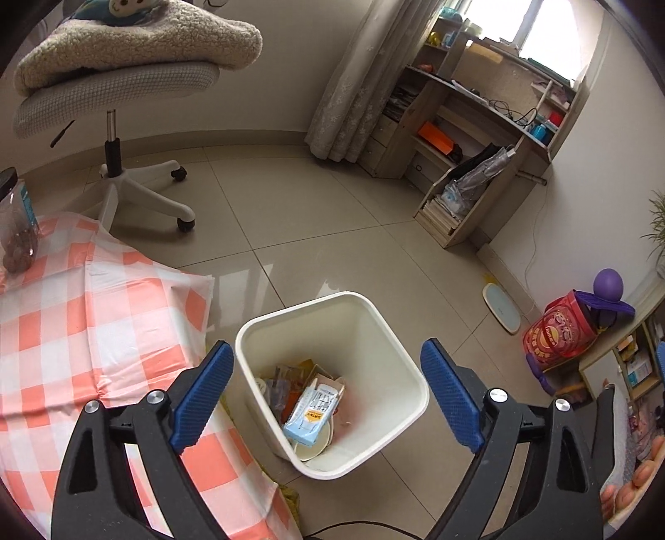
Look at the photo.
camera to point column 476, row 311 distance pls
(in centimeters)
96.0 cm
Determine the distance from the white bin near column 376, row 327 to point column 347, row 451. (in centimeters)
20.5 cm
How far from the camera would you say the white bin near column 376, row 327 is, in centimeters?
39.9 cm
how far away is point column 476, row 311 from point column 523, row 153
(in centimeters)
78.4 cm
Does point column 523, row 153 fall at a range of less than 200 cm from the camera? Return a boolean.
True
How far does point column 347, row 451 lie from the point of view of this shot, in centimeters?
32.2 cm
